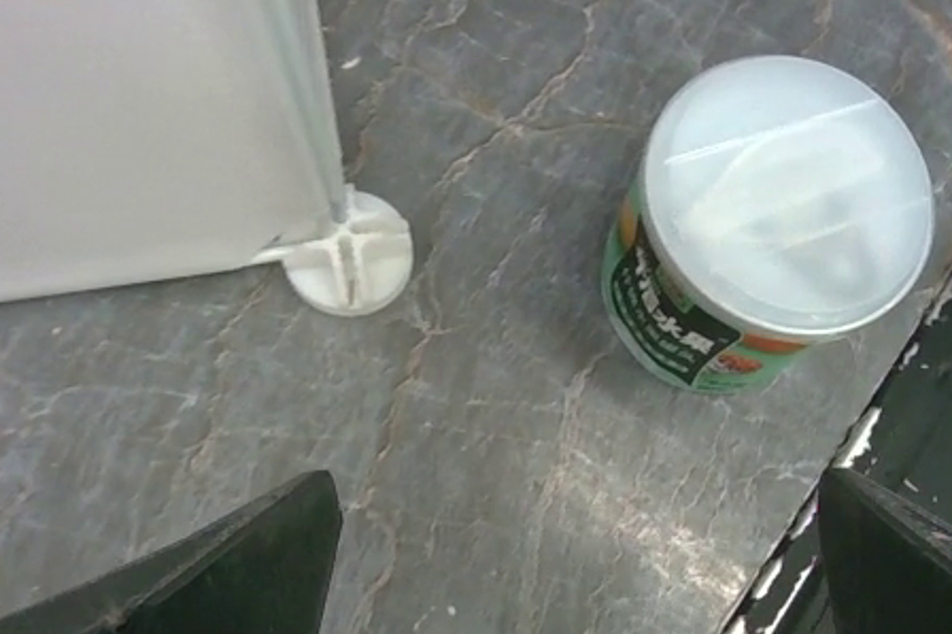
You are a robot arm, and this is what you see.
is the small can seen at (774,224) over 50 millimetres wide
(yes/no) yes
